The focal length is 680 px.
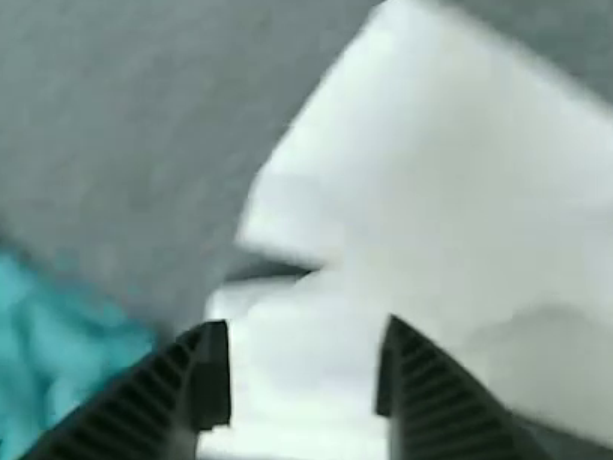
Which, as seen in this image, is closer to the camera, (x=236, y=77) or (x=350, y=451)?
(x=350, y=451)

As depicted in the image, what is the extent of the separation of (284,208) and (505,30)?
12.3 cm

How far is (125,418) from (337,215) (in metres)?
0.193

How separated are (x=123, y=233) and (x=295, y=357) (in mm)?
91

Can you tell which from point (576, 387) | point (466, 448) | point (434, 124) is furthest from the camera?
point (434, 124)

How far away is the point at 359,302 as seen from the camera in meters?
0.278

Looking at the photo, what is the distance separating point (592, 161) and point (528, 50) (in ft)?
0.181

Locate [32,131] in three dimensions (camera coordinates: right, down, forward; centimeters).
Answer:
(-12.5, -4.5, 30.4)

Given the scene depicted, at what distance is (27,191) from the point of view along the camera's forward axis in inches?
11.73

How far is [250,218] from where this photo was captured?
289mm

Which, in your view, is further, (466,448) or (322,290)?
(322,290)

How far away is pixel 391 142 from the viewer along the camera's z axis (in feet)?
0.958

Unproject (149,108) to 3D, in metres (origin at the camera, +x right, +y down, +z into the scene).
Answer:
(-0.071, -0.055, 0.302)

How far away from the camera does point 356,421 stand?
0.883 feet

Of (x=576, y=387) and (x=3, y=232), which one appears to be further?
(x=3, y=232)

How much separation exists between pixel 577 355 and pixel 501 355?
0.093 feet

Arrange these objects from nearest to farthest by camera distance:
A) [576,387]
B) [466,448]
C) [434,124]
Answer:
[466,448]
[576,387]
[434,124]

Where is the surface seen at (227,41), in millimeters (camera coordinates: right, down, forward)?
(-36, -86, 307)

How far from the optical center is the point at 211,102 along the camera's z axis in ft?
0.987

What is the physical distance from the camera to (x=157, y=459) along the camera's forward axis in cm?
9.5

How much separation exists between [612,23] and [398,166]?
0.110 meters

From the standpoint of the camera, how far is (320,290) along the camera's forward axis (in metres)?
0.280

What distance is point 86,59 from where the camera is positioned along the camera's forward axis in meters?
0.309
